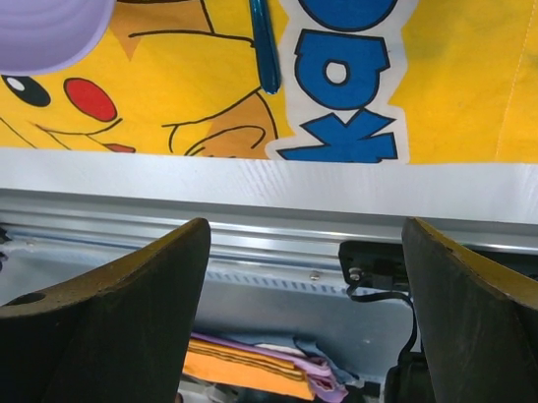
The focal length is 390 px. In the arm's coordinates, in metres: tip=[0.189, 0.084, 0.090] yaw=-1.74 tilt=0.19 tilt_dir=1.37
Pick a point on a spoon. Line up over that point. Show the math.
Spoon: pixel (258, 20)
Where the gripper would land: (334, 97)
Offset right in the image ≈ -0.036 m
Offset up in the image ≈ 0.039 m
Image right, in the arm's axes = (cos(yaw), sin(yaw)) = (cos(-1.74), sin(-1.74)) = (-0.168, -0.986)
Image up, in the arm's axes = (-sin(yaw), cos(yaw)) = (0.986, -0.168)
Move = offset right · image right + offset up · image up = -0.036 · (-0.168, -0.986) + 0.039 · (0.986, -0.168) = (0.045, 0.029) m
Goal = tip + move = (0.189, 0.084) + (0.045, 0.029) = (0.234, 0.113) m
Distance to move = √(0.045² + 0.029²) = 0.054 m
Lined up to begin with (within 0.02 m)? 0.054 ≥ 0.02, so no
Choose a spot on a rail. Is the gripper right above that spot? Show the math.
Rail: pixel (296, 227)
Where the gripper would land: (334, 97)
Offset right in the image ≈ -0.024 m
Offset up in the image ≈ -0.148 m
Image right, in the arm's axes = (cos(yaw), sin(yaw)) = (cos(-1.74), sin(-1.74)) = (-0.168, -0.986)
Image up, in the arm's axes = (-sin(yaw), cos(yaw)) = (0.986, -0.168)
Move = offset right · image right + offset up · image up = -0.024 · (-0.168, -0.986) + (-0.148) · (0.986, -0.168) = (-0.142, 0.049) m
Goal = tip + move = (0.189, 0.084) + (-0.142, 0.049) = (0.047, 0.133) m
Distance to move = √((-0.142)² + 0.049²) = 0.150 m
Lined up (within 0.02 m)? 0.150 ≥ 0.02, so no
